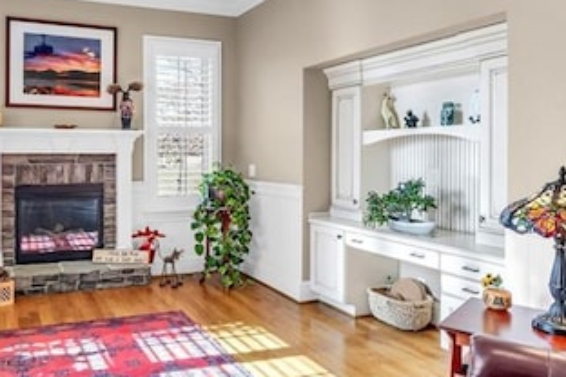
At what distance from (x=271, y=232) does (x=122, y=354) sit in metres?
2.16

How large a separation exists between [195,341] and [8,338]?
4.31ft

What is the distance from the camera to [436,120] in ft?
14.0

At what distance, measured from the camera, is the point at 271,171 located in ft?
17.1

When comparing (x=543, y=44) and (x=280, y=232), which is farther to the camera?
(x=280, y=232)

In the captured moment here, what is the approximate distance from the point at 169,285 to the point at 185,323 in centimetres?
117

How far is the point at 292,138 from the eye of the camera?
4.85m

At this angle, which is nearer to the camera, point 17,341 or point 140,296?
point 17,341

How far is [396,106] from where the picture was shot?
15.0 feet

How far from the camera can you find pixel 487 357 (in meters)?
1.91

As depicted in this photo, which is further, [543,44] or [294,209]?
[294,209]

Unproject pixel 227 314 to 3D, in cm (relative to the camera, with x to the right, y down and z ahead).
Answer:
(-47, 102, 433)

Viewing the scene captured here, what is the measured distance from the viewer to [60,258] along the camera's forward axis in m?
5.08

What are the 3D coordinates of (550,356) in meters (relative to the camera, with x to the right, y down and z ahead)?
(0.87, 0.56, 1.93)

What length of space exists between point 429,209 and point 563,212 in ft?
6.49

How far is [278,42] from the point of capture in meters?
5.04

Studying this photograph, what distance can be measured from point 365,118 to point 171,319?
225 centimetres

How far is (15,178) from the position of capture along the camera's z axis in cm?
476

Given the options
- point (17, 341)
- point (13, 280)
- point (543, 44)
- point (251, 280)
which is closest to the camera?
point (543, 44)

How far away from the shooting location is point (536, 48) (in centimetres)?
289

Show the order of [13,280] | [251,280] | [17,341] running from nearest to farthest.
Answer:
[17,341] → [13,280] → [251,280]

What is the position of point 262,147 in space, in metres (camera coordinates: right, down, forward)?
(-0.24, -0.41, 5.38)

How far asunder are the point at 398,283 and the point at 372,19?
1.98 metres
